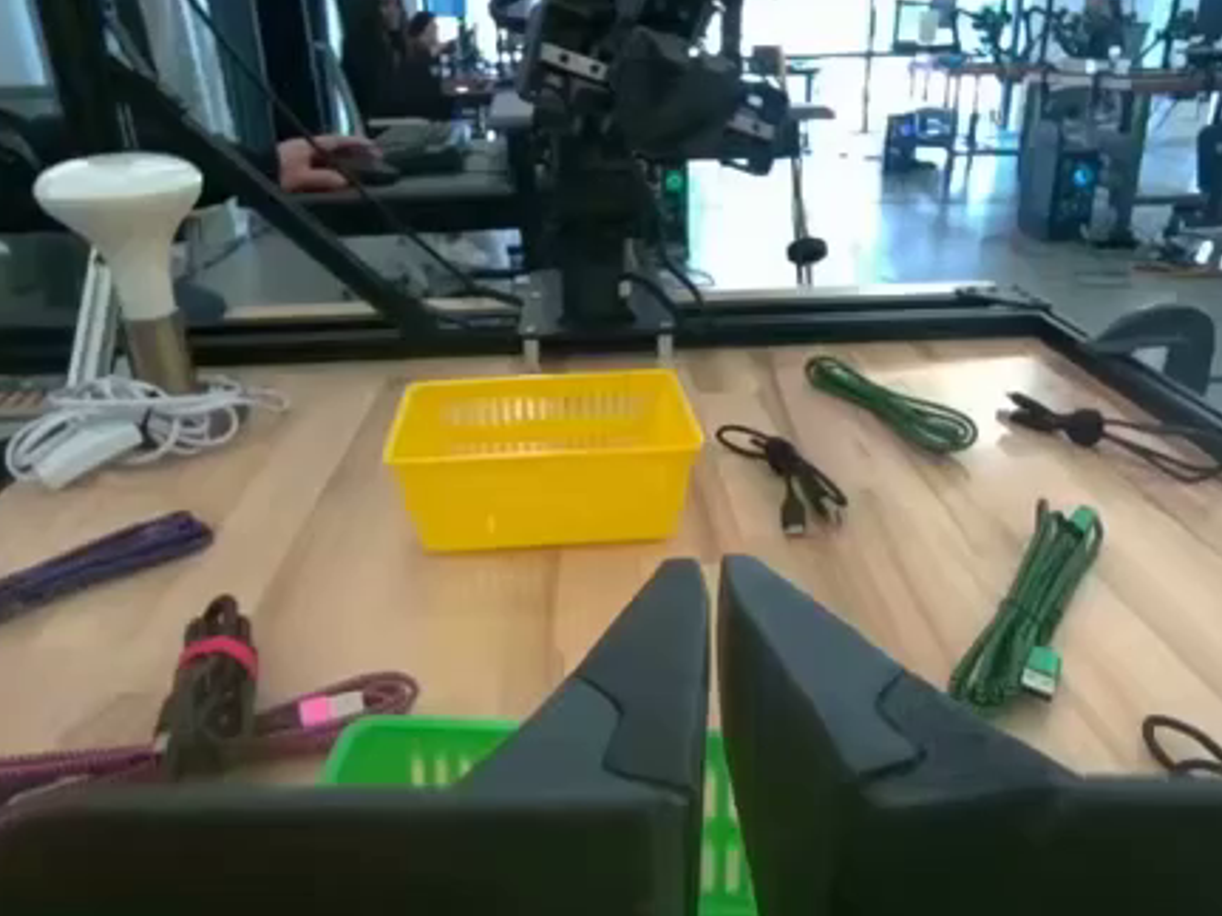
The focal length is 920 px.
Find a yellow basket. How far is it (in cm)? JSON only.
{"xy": [548, 458], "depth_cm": 42.9}
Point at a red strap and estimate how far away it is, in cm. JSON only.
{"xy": [219, 645], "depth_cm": 33.7}
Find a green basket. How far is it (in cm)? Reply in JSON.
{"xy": [395, 747], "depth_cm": 25.7}
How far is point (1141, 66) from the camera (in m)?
4.511
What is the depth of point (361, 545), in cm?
47.0
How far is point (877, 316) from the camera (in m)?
0.767
